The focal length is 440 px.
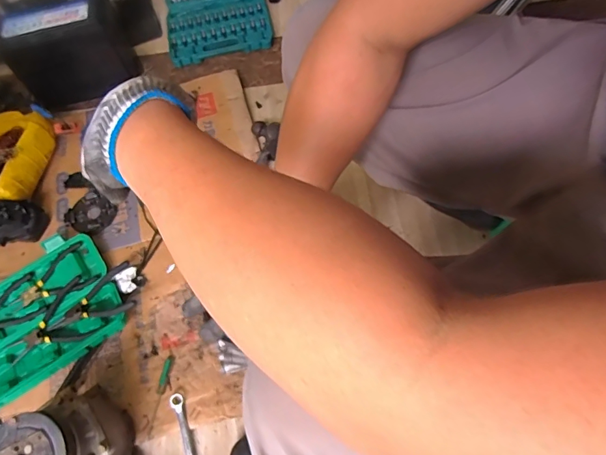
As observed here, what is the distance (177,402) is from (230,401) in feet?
0.266

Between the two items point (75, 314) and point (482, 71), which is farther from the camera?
point (75, 314)

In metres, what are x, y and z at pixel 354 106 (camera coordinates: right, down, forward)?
(0.046, -0.113, 0.407)

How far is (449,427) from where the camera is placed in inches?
6.01

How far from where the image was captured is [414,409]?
0.158 m

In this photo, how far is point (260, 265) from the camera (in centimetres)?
19.0

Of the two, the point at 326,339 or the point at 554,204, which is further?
the point at 554,204

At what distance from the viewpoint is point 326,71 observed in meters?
0.391

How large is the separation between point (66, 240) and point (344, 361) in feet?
2.508

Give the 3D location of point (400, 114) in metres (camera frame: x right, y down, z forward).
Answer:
(0.102, -0.121, 0.475)

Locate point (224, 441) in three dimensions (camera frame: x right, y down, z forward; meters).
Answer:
(-0.121, 0.319, 0.690)

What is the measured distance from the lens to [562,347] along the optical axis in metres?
0.146

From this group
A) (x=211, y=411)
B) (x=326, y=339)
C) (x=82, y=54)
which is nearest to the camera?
(x=326, y=339)

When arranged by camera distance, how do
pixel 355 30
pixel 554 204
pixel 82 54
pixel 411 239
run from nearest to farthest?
pixel 355 30 → pixel 554 204 → pixel 411 239 → pixel 82 54

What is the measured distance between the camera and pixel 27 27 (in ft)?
2.759

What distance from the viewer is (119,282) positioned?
766 millimetres

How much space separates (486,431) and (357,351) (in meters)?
0.045

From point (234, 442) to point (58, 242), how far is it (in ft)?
1.514

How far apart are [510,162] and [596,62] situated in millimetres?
110

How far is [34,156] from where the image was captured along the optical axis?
0.828 meters

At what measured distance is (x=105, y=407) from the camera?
665 millimetres

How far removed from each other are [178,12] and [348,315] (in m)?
1.162

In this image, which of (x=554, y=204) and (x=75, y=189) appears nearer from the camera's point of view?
(x=554, y=204)
